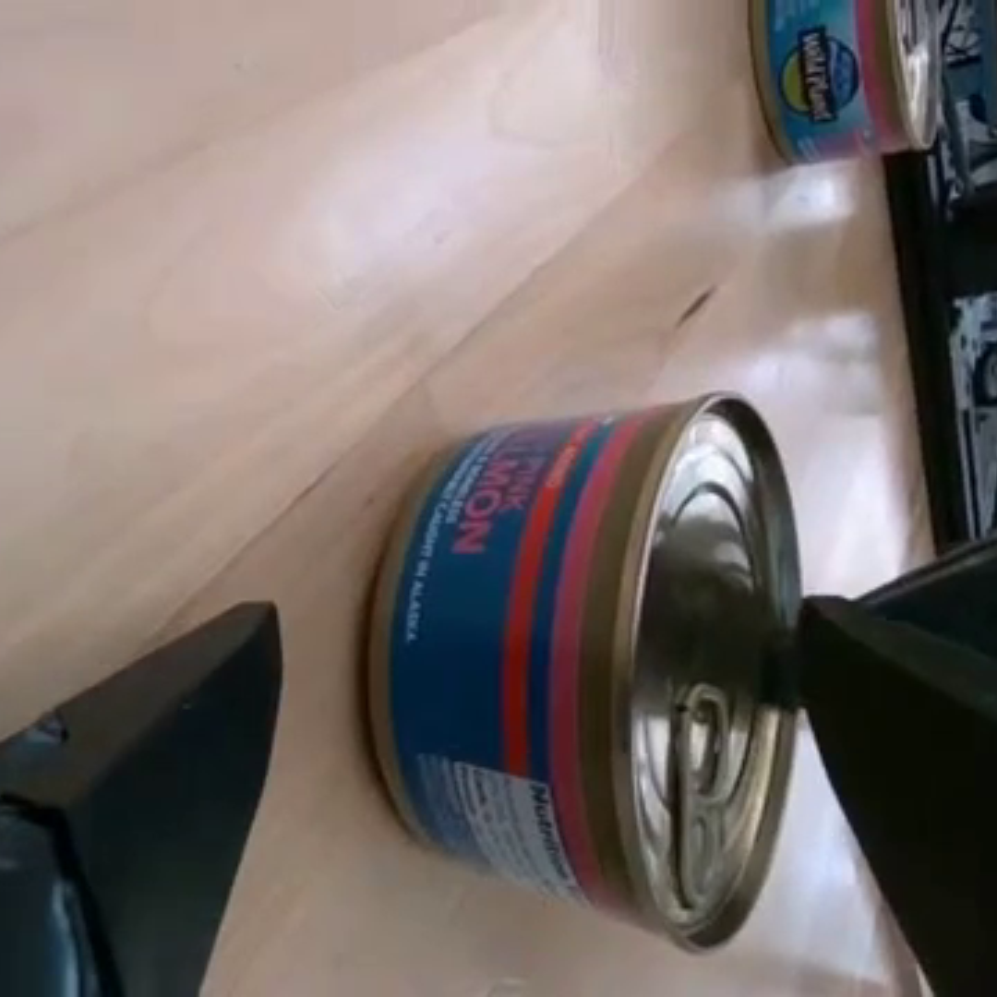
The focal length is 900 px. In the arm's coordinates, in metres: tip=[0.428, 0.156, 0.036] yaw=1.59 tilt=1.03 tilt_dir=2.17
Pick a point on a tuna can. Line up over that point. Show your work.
Tuna can: pixel (588, 585)
Going straight down, the gripper lands at: (302, 643)
Gap right in the image: about 0.014 m
Gap up in the image: about 0.008 m
Image right, in the arm's axes = (cos(yaw), sin(yaw)) = (cos(1.59), sin(1.59)) = (-0.019, 1.000)
Image up, in the arm's axes = (-sin(yaw), cos(yaw)) = (-1.000, -0.019)
Move = gap right * image right + gap up * image up = 0.014 * (-0.019, 1.000) + 0.008 * (-1.000, -0.019) = (-0.008, 0.014) m
Goal = tip + move = (0.428, 0.156) + (-0.008, 0.014) = (0.420, 0.170) m
Length of the move = sqrt((-0.008)^2 + 0.014^2) = 0.016 m
Lined up to begin with (within 0.02 m)? 0.016 < 0.02, so yes
